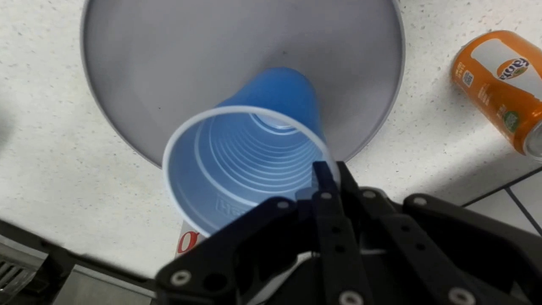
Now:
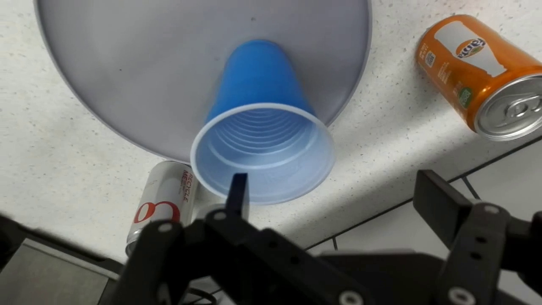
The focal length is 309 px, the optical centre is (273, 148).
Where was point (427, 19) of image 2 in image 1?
[462, 37]
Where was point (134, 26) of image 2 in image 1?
[171, 67]
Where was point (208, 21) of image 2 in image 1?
[241, 58]
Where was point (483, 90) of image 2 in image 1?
[533, 114]
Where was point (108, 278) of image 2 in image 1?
[151, 299]
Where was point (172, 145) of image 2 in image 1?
hidden
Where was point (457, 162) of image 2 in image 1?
[499, 173]
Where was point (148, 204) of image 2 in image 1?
[190, 233]
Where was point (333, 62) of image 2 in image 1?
[365, 86]
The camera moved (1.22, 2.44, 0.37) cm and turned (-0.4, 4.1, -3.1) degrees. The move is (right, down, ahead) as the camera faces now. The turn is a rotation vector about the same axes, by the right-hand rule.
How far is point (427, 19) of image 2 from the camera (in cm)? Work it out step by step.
Same point in image 1: (462, 37)
Lens distortion: small
With the camera's turn undone = (462, 37) rotated by (0.4, -4.1, 3.1) degrees = (439, 49)
Shift in y = 49 - 19 = 30 px
Pixels from centre = 49 - 148 = -99 px
Depth = (focal length * move down - pixels from centre * move ahead) / shift = (309 * 2.44 - (-99) * 0.37) / 30 = (753.96 - (-36.63)) / 30 = 790.59 / 30 = 26.4 cm
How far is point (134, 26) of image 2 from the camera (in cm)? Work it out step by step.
Same point in image 1: (171, 67)
Lens distortion: small
With the camera's turn undone = (171, 67) rotated by (0.4, -4.1, 3.1) degrees = (150, 56)
Shift in y = 56 - 26 = 30 px
Pixels from centre = 56 - 148 = -92 px
Depth = (focal length * move down - pixels from centre * move ahead) / shift = (309 * 2.44 - (-92) * 0.37) / 30 = (753.96 - (-34.04)) / 30 = 788 / 30 = 26.3 cm
